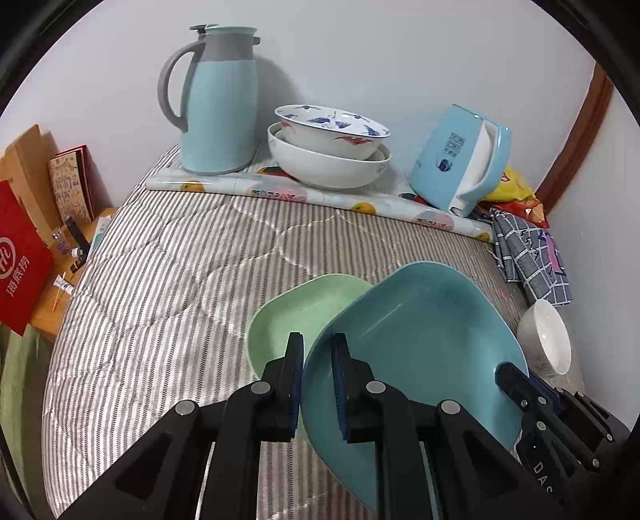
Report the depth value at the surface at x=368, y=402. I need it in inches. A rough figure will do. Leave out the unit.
3
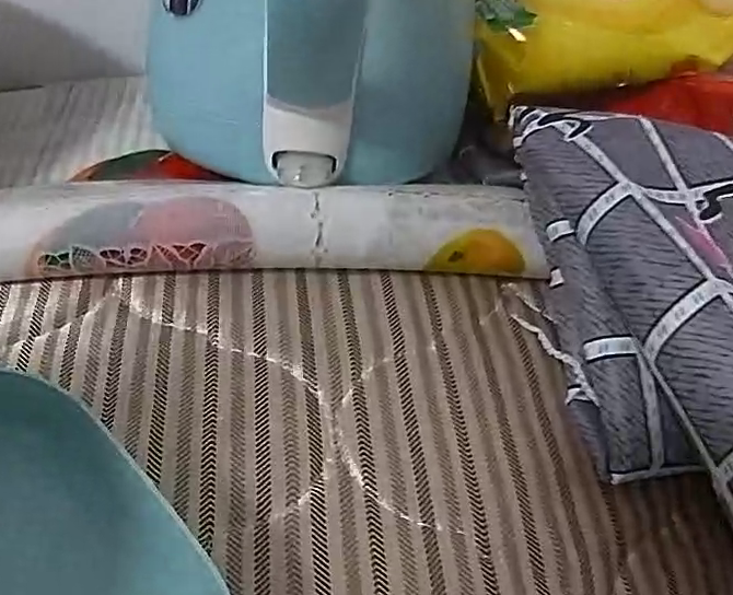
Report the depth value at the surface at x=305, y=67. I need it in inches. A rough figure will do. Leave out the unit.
8
